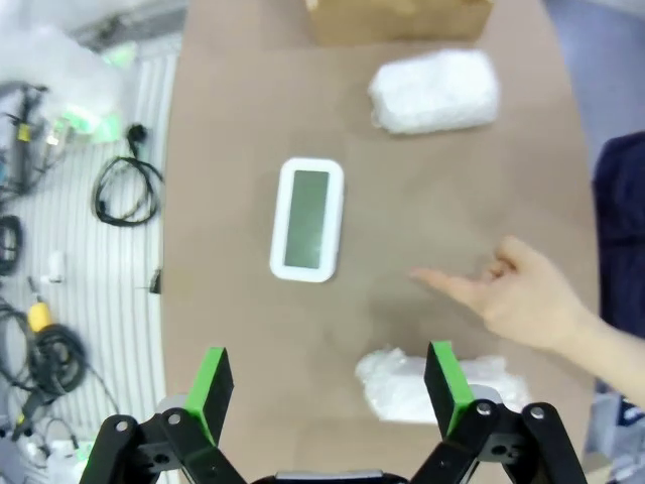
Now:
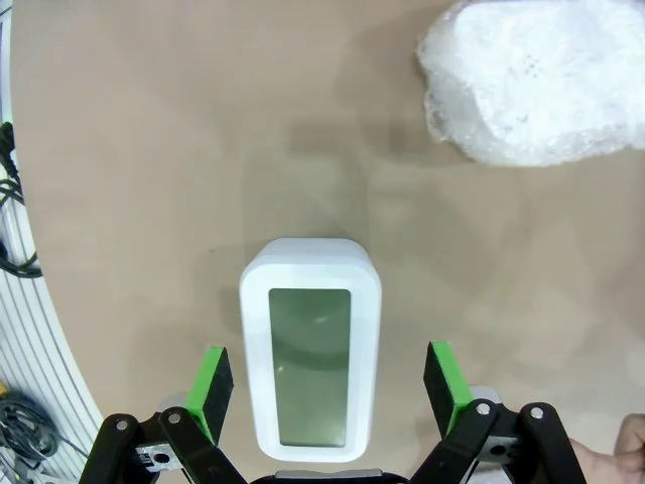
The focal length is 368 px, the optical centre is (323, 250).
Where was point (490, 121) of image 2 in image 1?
[394, 105]
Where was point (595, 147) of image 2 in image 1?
[451, 117]
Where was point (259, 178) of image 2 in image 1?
[300, 142]
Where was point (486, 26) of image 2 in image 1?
[395, 72]
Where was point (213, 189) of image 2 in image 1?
[277, 145]
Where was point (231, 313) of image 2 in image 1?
[273, 207]
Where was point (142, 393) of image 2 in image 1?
[202, 263]
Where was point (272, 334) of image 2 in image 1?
[296, 191]
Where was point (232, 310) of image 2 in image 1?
[274, 206]
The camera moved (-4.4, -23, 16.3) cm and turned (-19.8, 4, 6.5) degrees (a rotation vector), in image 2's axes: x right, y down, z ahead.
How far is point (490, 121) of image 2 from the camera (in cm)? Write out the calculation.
Match in image 1: (394, 105)
Lens distortion: too large to triangulate
Depth by eye ~ 14.3 cm
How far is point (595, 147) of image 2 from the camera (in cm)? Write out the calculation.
Match in image 1: (451, 117)
Lens distortion: too large to triangulate
Depth by eye ~ 14.6 cm
